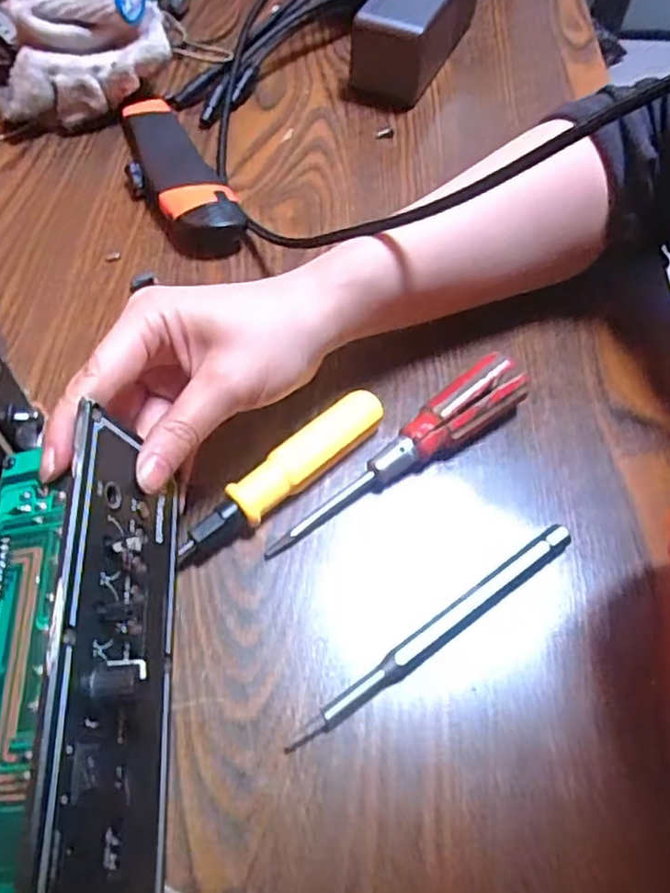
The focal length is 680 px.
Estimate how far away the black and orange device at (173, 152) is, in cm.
41.9
